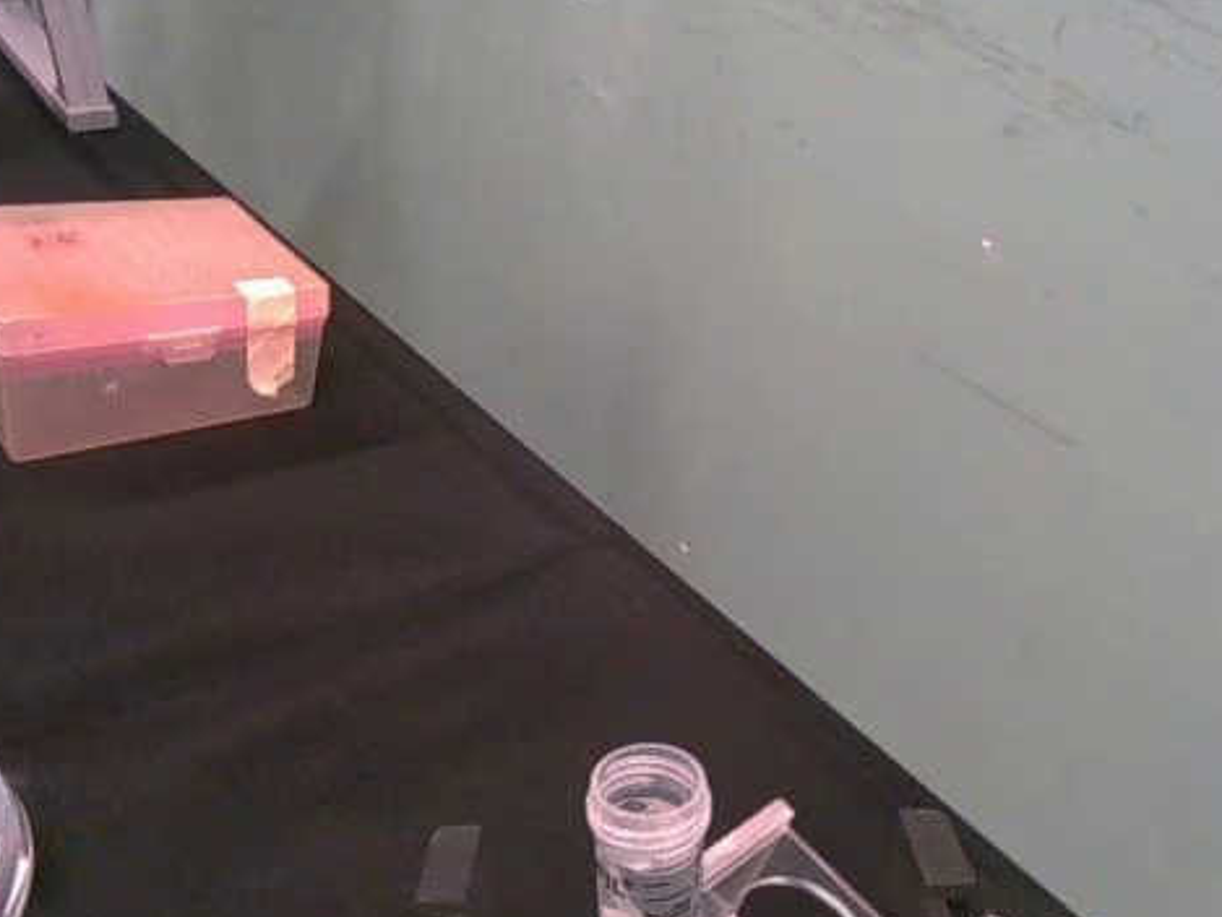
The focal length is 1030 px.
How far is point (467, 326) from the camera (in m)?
0.996
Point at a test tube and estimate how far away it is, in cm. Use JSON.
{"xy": [652, 798], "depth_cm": 15.6}
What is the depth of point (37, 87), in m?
0.567
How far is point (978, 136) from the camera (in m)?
0.618
